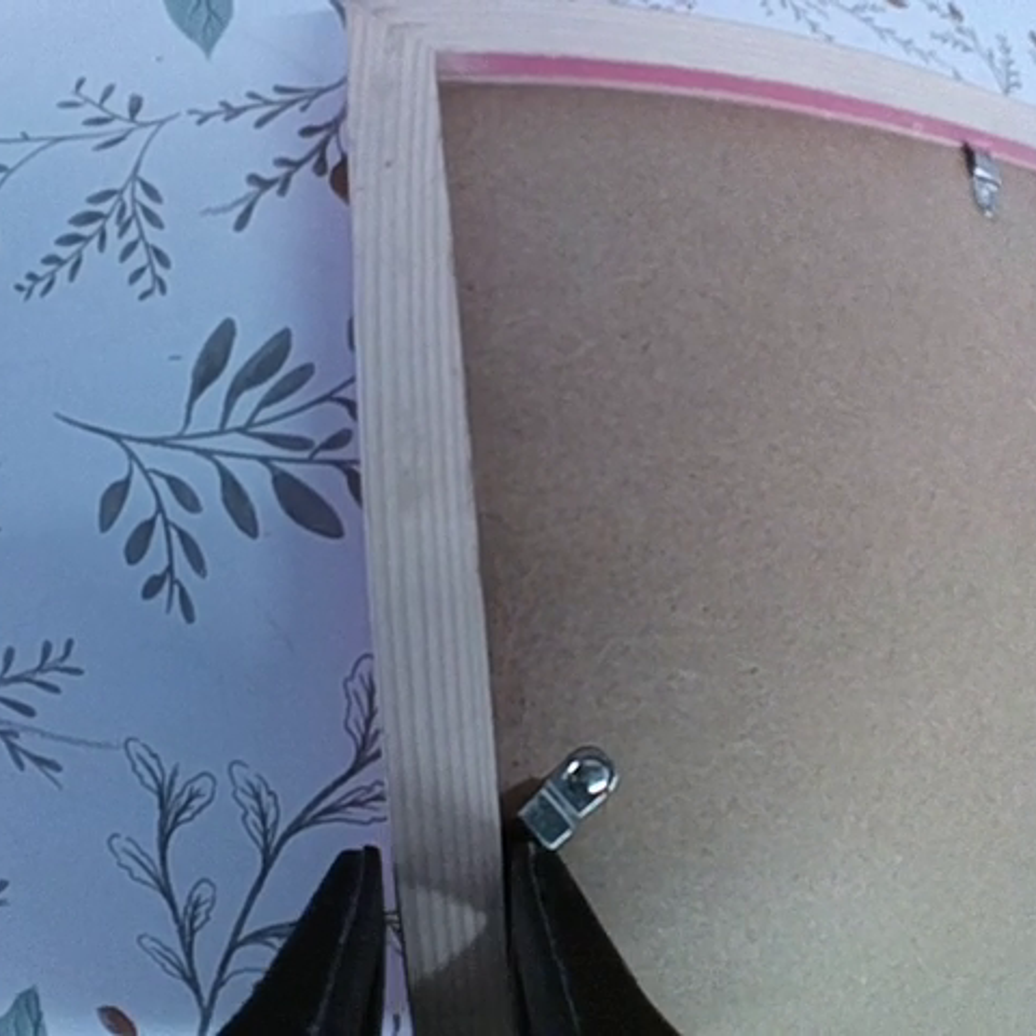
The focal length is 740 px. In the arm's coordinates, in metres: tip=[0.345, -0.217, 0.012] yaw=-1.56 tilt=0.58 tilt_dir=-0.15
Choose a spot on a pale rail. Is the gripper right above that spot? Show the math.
Pale rail: at (409, 497)
Spot straight below the gripper: (444, 871)
Error right in the picture ≈ -0.005 m
Error up in the picture ≈ 0.054 m
Picture right, in the arm's axes = (cos(yaw), sin(yaw)) = (cos(-1.56), sin(-1.56)) = (0.011, -1.000)
Picture up, in the arm's axes = (-sin(yaw), cos(yaw)) = (1.000, 0.011)
Move = error right * picture right + error up * picture up = -0.005 * (0.011, -1.000) + 0.054 * (1.000, 0.011) = (0.054, 0.006) m
Goal = tip + move = (0.345, -0.217) + (0.054, 0.006) = (0.399, -0.211) m
Length of the move = sqrt(0.054^2 + 0.006^2) = 0.054 m
Lined up (within 0.02 m)? 0.054 >= 0.02, so no
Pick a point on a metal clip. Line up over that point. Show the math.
Metal clip: at (568, 795)
Spot straight below the gripper: (444, 871)
Error right in the picture ≈ 0.019 m
Error up in the picture ≈ 0.010 m
Picture right, in the arm's axes = (cos(yaw), sin(yaw)) = (cos(-1.56), sin(-1.56)) = (0.011, -1.000)
Picture up, in the arm's axes = (-sin(yaw), cos(yaw)) = (1.000, 0.011)
Move = error right * picture right + error up * picture up = 0.019 * (0.011, -1.000) + 0.010 * (1.000, 0.011) = (0.010, -0.019) m
Goal = tip + move = (0.345, -0.217) + (0.010, -0.019) = (0.355, -0.236) m
Length of the move = sqrt(0.010^2 + (-0.019)^2) = 0.021 m
Lined up already (within 0.02 m)? 0.021 >= 0.02, so no
